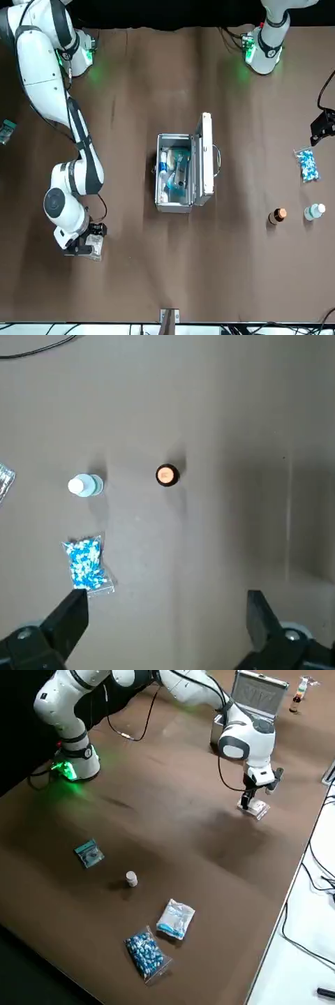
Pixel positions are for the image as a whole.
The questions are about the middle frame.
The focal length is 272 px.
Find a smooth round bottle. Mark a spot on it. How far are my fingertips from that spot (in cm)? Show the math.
Where the fingertips would meet: pixel (169, 594), depth: about 15.6 cm
Smooth round bottle: pixel (86, 486), depth: about 52.7 cm
Ahead = object depth - fingertip depth = 52.7 - 15.6 = 37.1 cm
Right of the fingertips: about -18.1 cm
Down from the fingertips: about -9.0 cm
Straight-line distance = sqrt(ahead^2 + right^2 + down^2) = sqrt(37.1^2 + (-18.1)^2 + (-9.0)^2) = 42.2 cm
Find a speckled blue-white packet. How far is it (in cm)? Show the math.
Location: (89, 564)
Opposite edges: (81, 538), (96, 593)
Size in the image = sqrt((96 - 81)^2 + (593 - 538)^2) = 57 px
Actual size: about 13.2 cm
Depth = focal length * actual size / size in the image = 272 * 13.2 / 57 = 63.0 cm
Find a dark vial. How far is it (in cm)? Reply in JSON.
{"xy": [167, 476], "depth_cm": 51.0}
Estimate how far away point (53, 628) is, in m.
0.107
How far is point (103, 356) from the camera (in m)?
0.579
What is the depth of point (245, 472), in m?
0.595
